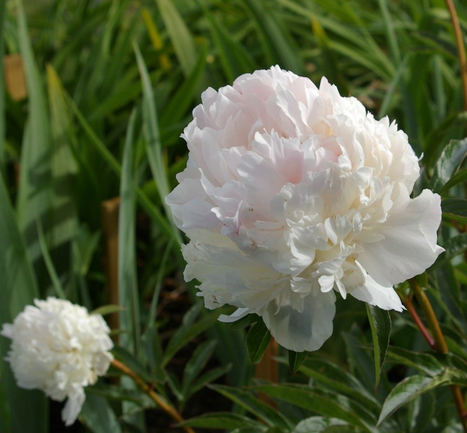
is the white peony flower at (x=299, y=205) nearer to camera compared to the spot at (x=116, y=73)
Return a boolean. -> True
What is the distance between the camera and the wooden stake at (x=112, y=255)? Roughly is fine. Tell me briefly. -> The wooden stake at (x=112, y=255) sits 95 centimeters from the camera.
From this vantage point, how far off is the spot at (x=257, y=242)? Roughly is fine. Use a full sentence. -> The z-distance from the camera to the spot at (x=257, y=242) is 45 centimeters.
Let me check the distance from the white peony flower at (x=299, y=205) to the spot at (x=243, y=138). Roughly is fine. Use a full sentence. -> The spot at (x=243, y=138) lies at a distance from the white peony flower at (x=299, y=205) of about 5 centimeters.
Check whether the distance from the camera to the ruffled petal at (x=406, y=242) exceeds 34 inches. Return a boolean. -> False
